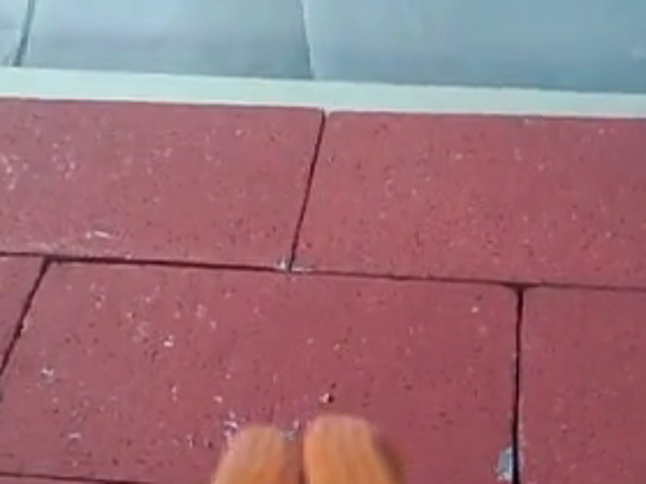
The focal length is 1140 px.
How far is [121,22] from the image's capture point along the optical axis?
0.742 metres

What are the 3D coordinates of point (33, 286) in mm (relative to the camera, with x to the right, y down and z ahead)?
(-145, 22, 573)

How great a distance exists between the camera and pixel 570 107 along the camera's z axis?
2.260 ft

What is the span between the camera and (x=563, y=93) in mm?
701

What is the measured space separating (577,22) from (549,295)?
20.5 centimetres

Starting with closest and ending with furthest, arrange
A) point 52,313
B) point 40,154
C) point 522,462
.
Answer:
point 522,462 < point 52,313 < point 40,154

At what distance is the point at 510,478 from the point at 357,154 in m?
0.208

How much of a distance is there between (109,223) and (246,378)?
130 millimetres

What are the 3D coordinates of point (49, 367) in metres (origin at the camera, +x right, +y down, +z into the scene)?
(-0.129, 0.059, 0.539)

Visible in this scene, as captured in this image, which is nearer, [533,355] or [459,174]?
[533,355]

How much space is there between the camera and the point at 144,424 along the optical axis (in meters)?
0.512

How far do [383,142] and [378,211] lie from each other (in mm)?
51

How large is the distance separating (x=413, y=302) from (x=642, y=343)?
0.105 meters

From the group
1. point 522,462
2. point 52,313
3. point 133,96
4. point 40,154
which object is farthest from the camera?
point 133,96

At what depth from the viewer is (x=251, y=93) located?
73.7 cm

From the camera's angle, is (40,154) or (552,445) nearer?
(552,445)

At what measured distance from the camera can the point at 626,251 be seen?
1.798ft

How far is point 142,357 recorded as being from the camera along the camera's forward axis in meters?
0.538

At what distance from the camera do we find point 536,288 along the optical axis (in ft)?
1.774

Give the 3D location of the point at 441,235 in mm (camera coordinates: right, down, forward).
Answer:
(59, -4, 568)

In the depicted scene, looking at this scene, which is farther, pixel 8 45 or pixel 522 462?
pixel 8 45

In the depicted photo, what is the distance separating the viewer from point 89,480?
0.496 m

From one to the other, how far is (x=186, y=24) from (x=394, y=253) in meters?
0.254
